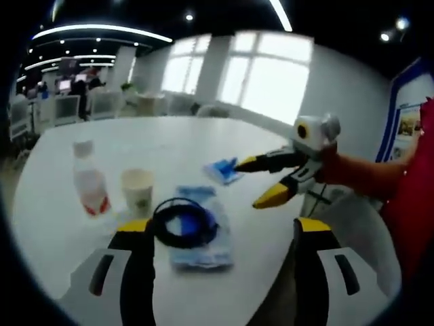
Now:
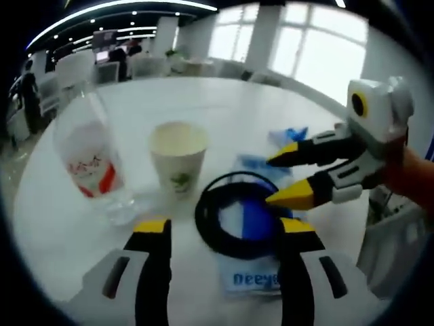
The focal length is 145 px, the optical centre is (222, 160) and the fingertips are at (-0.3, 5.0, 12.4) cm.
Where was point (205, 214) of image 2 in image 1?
[157, 225]
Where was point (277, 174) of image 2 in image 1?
[202, 197]
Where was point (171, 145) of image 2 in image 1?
[134, 182]
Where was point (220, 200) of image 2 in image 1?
[165, 216]
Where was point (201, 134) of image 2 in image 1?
[150, 175]
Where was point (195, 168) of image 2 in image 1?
[149, 197]
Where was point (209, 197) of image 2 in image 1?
[158, 215]
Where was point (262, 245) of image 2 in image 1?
[196, 238]
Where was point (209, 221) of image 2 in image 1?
[161, 229]
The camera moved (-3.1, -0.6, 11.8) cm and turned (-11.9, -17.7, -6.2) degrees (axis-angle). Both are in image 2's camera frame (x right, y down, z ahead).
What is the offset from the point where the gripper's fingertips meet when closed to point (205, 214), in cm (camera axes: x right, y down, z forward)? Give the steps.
Match in image 1: (157, 225)
Lens distortion: too large to triangulate
Depth ≈ 15.6 cm
Right of the camera ≈ -1.9 cm
Down from the camera ≈ 6.2 cm
Offset = (right, down, depth) − fingertips = (-1.9, 6.2, 15.6) − (-0.3, 5.0, 12.4) = (-1.6, 1.2, 3.2) cm
Between the fingers? no
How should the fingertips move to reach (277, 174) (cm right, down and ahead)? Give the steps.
Match in image 1: (202, 197)
Lens distortion: too large to triangulate
Depth ≈ 22.8 cm
Right of the camera ≈ 9.1 cm
Down from the camera ≈ 2.5 cm
Offset = (right, down, depth) − fingertips = (9.1, 2.5, 22.8) − (-0.3, 5.0, 12.4) = (9.4, -2.5, 10.4) cm
Between the fingers? no
